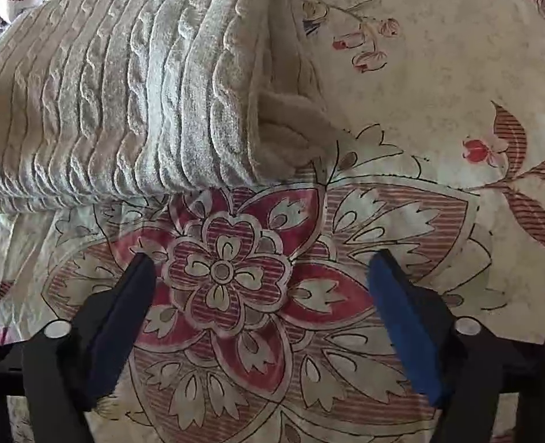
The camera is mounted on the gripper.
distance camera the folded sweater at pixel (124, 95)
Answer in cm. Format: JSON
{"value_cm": 13.8}
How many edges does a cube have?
A cube has twelve edges.
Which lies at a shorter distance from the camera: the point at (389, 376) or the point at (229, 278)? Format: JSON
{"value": "point at (389, 376)"}
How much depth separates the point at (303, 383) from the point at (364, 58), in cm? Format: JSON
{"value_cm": 4.2}
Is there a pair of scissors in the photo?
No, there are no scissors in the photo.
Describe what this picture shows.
A light grayish-beige cable-knit garment lies on a cream fabric with a red floral pattern, with two dark gripper fingers reaching in from the lower left and lower right.
